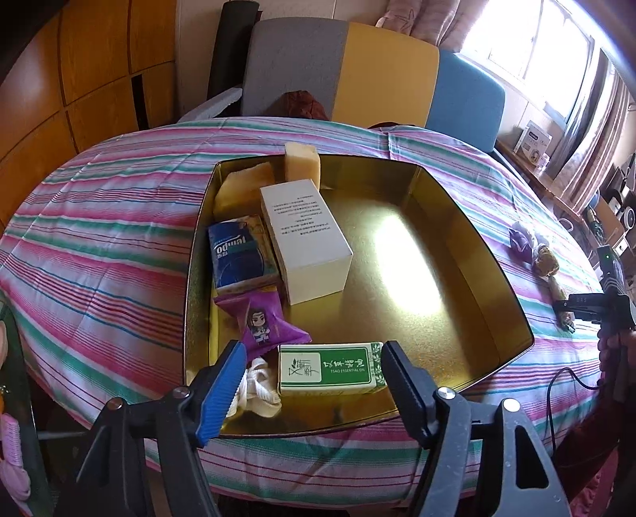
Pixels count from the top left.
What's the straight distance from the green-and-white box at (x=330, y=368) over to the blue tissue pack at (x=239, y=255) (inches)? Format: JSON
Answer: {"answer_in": 4.6}
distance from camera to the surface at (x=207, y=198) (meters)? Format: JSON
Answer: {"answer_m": 0.212}
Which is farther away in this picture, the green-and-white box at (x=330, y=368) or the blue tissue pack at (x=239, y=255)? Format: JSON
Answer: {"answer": "blue tissue pack"}
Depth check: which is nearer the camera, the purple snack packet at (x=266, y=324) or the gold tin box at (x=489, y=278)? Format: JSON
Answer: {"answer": "purple snack packet"}
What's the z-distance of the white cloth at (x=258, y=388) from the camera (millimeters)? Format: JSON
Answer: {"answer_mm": 137}
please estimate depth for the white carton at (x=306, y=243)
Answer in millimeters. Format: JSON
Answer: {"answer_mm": 175}
